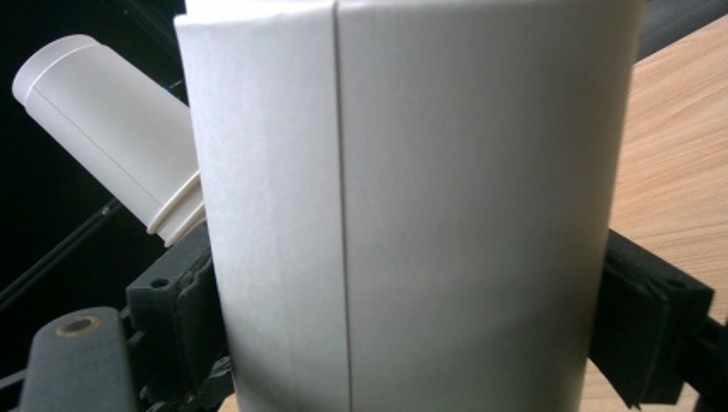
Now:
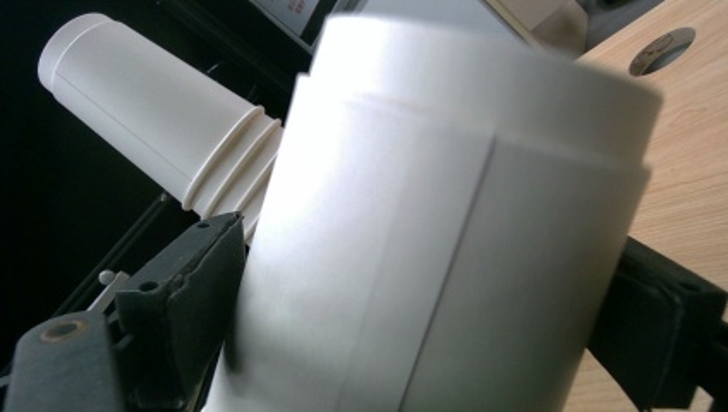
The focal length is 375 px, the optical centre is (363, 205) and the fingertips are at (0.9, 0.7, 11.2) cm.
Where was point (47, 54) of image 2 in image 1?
[26, 69]
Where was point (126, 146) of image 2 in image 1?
[100, 169]
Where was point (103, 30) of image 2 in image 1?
[90, 52]
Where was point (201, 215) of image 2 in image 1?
[167, 239]
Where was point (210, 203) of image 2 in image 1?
[178, 230]
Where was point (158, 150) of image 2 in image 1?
[132, 174]
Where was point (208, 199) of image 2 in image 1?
[176, 227]
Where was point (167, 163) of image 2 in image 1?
[140, 189]
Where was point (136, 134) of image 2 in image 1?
[110, 157]
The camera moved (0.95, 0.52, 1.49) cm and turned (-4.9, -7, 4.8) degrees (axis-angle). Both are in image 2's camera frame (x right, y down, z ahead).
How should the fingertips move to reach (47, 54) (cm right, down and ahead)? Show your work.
In image 1: (26, 69)
Lens distortion: small
Corrected for the turn = (26, 69) rotated by (4.9, 7, -4.8) degrees = (82, 72)
Shift in x = 82 - 47 = 35 px
Pixels from centre = 82 - 363 = -281 px
Depth = (focal length · move right - pixels from centre · move ahead) / shift = (375 · 0.95 - (-281) · 1.49) / 35 = (356.25 - (-418.69)) / 35 = 774.94 / 35 = 22.1 cm
Right of the camera ≈ -18.8 cm
Down from the camera ≈ -9.0 cm
From the fingertips = (right, down, depth) - fingertips = (-18.8, -9.0, 22.1) - (0.9, 0.7, 11.2) = (-19.7, -9.7, 10.9) cm
Is that point where the fingertips would close? no
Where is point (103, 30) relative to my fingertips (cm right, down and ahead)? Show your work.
In image 1: (90, 52)
Lens distortion: small
Corrected for the turn = (90, 52) rotated by (4.9, 7, -4.8) degrees = (135, 48)
Shift in x = 135 - 103 = 32 px
Pixels from centre = 135 - 363 = -228 px
Depth = (focal length · move right - pixels from centre · move ahead) / shift = (375 · 0.95 - (-228) · 1.49) / 32 = (356.25 - (-339.72)) / 32 = 695.97 / 32 = 21.7 cm
Right of the camera ≈ -15.2 cm
Down from the camera ≈ -10.3 cm
From the fingertips = (right, down, depth) - fingertips = (-15.2, -10.3, 21.7) - (0.9, 0.7, 11.2) = (-16.1, -11.0, 10.5) cm
Is that point where the fingertips would close? no
